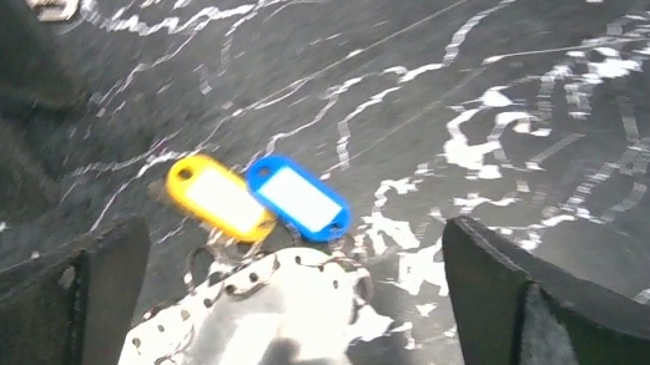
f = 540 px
the blue tag at column 286, row 187 major axis length - 1.9 in
the yellow key at column 208, row 193 major axis length - 1.9 in
estimated width of the yellow key at column 208, row 193 - 0.9 in
the blue tag at column 286, row 187 grip opening - 0.8 in
the yellow key at column 208, row 193 camera depth - 8.6 in
the yellow key at column 208, row 193 distance from the blue tag at column 286, row 187 - 1.2 in
